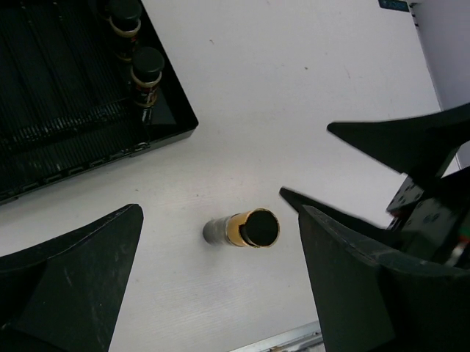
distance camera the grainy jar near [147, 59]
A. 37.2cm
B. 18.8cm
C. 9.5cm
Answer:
A. 37.2cm
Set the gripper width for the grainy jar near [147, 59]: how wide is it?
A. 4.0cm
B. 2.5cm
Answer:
A. 4.0cm
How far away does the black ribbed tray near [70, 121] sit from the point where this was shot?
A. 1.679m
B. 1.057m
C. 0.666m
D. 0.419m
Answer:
D. 0.419m
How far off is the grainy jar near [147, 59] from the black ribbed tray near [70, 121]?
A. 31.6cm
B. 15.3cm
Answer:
B. 15.3cm
